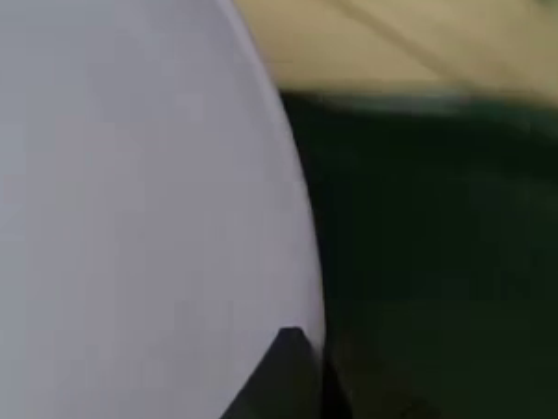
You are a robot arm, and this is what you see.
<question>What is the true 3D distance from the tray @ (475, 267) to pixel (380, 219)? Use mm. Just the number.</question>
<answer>35</answer>
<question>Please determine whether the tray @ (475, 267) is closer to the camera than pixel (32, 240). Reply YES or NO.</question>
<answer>NO</answer>
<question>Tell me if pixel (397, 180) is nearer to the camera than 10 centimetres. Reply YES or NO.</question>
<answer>NO</answer>
